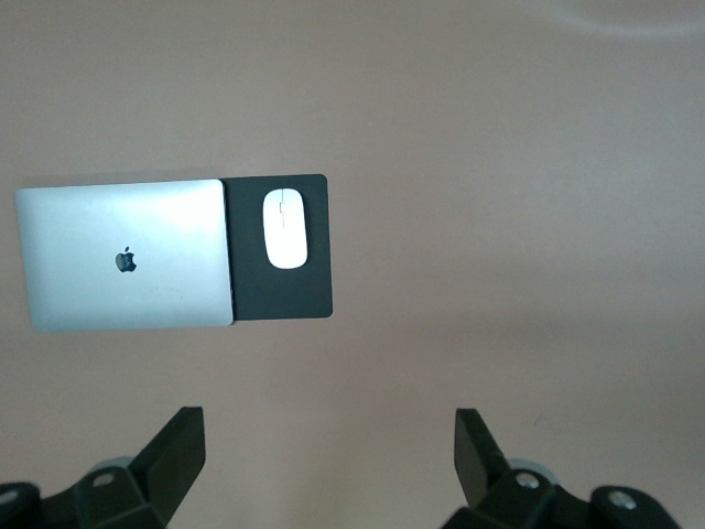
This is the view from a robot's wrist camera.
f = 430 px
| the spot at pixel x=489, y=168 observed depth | 60.4 cm. |
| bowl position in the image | Not in the image. |
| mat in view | Yes. |
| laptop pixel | x=127, y=256 |
